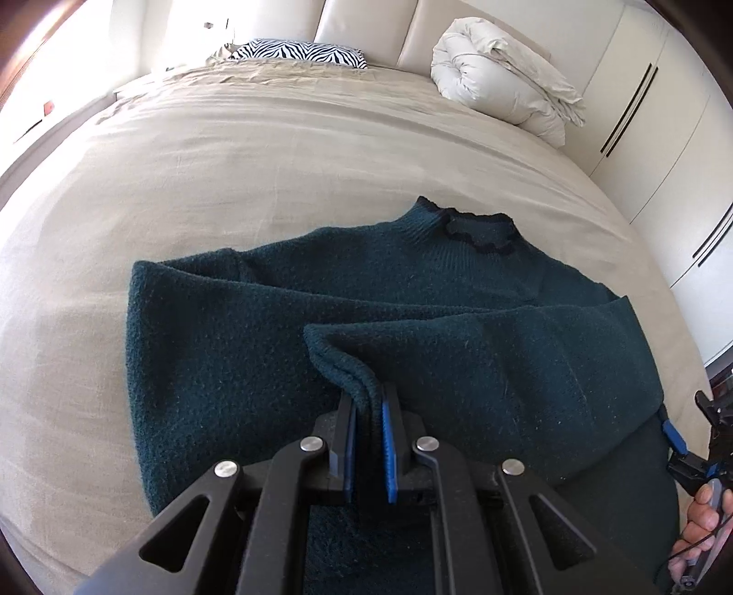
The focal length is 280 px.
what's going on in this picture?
a gripper is pinching a fold of a dark teal sweater laid out on a beige bed, with a bundled white duvet and a zebra-print pillow at the far end and a hand holding another device on the right.

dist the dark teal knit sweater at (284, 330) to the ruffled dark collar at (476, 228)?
17.6 cm

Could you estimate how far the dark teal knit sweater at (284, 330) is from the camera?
12.5 cm

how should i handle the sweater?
pinch it gently so the knit doesn't stretch

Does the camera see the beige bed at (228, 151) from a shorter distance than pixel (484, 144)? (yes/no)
yes

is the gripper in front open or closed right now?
mostly closed, pinching some fabric

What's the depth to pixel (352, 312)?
13.8 cm

